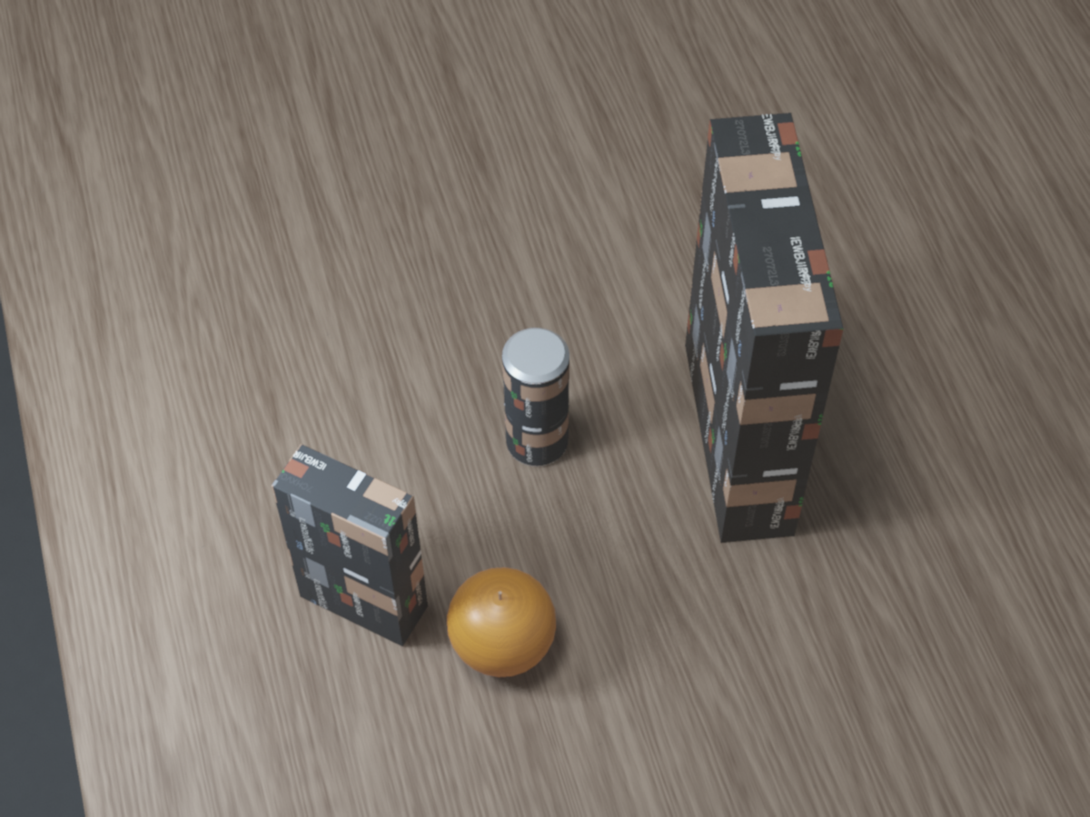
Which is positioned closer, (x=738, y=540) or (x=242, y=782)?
(x=242, y=782)

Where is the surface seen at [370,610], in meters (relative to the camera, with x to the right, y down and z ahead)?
(-0.136, 0.157, 1.375)

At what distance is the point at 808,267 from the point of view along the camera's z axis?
1239 millimetres

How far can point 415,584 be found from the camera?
1.37 meters

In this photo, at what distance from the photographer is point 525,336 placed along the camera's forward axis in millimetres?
1403

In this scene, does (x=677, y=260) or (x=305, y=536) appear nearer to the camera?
(x=305, y=536)

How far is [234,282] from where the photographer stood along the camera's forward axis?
1.60 meters

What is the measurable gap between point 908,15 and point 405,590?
0.84 metres

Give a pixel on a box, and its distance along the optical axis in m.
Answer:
[759,326], 1.211 m

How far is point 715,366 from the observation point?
54.97 inches

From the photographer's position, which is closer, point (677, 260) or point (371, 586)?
point (371, 586)

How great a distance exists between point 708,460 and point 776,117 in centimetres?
31.1

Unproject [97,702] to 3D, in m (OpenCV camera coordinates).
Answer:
(-0.348, 0.229, 1.378)

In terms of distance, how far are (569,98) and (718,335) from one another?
0.45 m

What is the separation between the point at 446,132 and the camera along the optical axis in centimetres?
170.0

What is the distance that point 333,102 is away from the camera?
1722 millimetres

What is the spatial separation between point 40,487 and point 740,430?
0.60m

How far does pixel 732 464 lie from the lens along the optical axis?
1.35 metres
